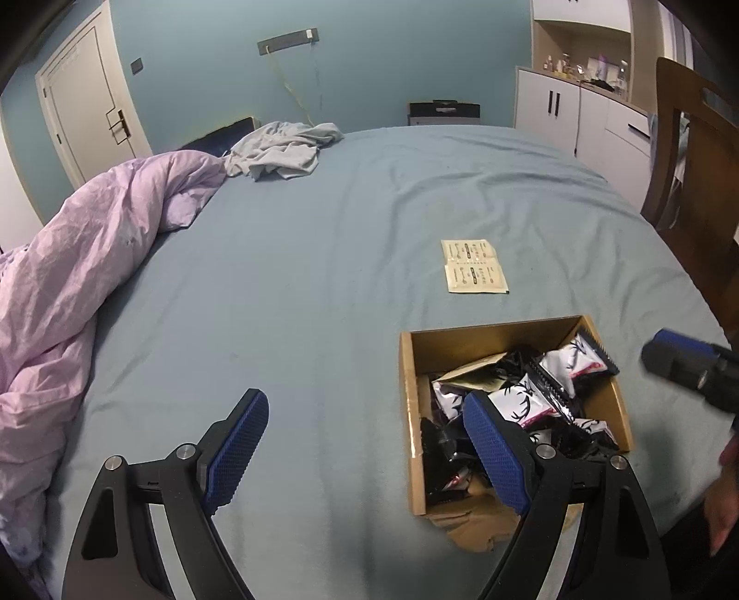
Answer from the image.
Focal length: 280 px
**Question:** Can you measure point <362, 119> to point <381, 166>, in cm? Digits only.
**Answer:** 119.0

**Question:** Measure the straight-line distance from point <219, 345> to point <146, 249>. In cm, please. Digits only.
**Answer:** 37.8

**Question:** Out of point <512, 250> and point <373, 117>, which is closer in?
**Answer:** point <512, 250>

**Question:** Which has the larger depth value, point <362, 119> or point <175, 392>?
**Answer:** point <362, 119>

